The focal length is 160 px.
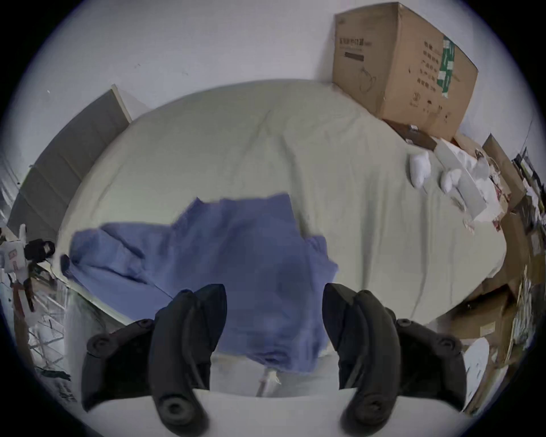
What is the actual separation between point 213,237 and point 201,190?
11.8 centimetres

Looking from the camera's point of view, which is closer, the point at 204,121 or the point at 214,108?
the point at 204,121

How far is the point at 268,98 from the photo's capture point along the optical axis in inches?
20.47

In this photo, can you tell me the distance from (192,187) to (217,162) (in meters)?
0.076

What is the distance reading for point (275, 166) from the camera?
0.299m

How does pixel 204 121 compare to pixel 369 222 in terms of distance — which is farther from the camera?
pixel 204 121

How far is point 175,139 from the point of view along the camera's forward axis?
41.1cm

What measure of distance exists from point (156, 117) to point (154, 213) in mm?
768

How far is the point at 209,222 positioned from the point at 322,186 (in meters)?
0.194

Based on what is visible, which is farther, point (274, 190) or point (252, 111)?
point (252, 111)

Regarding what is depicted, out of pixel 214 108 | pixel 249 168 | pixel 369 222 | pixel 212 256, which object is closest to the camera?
pixel 212 256

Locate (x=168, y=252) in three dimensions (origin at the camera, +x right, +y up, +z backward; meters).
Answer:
(-0.154, -0.050, -0.205)

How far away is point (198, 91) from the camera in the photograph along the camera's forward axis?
768 mm

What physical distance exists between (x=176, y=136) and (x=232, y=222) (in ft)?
1.387

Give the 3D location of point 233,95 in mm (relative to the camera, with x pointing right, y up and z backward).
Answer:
(-184, 566, -590)

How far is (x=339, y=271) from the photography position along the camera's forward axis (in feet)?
0.638

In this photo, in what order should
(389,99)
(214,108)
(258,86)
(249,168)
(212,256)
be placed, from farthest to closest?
1. (258,86)
2. (214,108)
3. (389,99)
4. (249,168)
5. (212,256)

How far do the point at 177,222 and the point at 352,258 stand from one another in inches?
10.88

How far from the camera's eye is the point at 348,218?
235mm

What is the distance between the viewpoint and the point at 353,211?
24.1 cm

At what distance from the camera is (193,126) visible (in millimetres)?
444

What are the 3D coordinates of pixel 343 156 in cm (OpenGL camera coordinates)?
(15.2, 13.4, -31.1)

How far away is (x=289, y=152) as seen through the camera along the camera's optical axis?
12.59 inches
